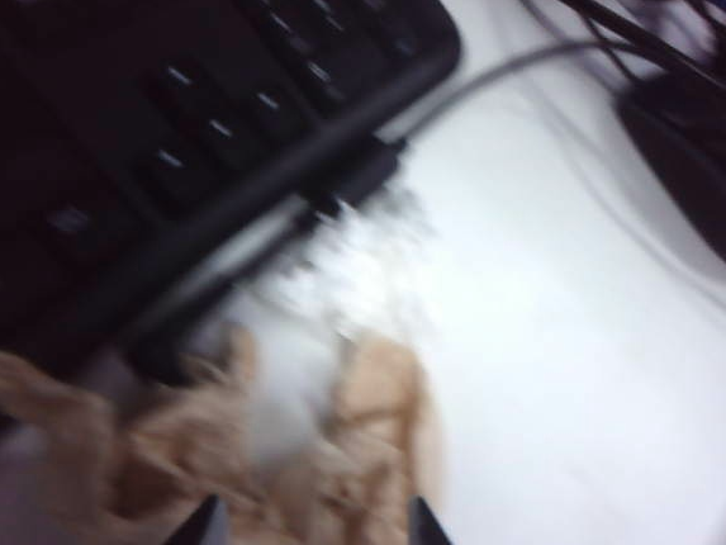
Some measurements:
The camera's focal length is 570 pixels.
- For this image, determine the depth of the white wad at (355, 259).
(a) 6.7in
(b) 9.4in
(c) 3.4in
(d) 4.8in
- (a)
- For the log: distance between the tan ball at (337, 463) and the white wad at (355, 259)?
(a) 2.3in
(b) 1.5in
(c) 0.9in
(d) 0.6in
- (a)
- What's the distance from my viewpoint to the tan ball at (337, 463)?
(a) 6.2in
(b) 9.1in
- (a)
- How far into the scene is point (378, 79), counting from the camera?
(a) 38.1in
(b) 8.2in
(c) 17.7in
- (b)
